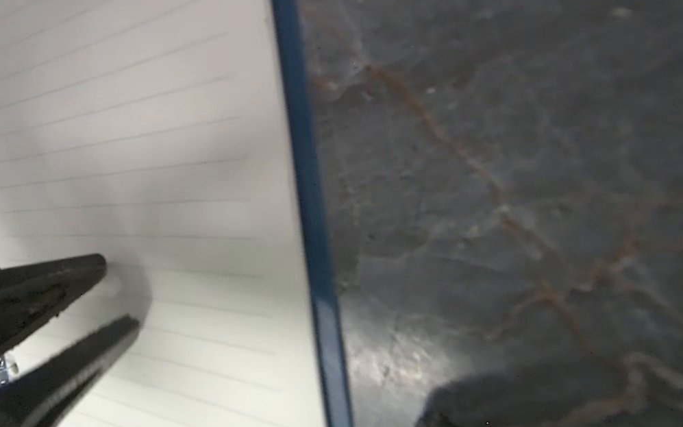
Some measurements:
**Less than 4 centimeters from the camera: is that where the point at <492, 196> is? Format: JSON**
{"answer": false}

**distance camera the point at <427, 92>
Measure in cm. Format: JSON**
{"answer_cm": 9.2}

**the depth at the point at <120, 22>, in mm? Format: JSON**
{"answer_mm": 113}

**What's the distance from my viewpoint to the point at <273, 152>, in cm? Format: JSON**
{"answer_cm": 10.5}

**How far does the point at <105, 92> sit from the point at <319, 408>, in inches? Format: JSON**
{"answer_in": 3.8}

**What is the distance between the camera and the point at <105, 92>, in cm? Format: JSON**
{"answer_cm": 11.9}

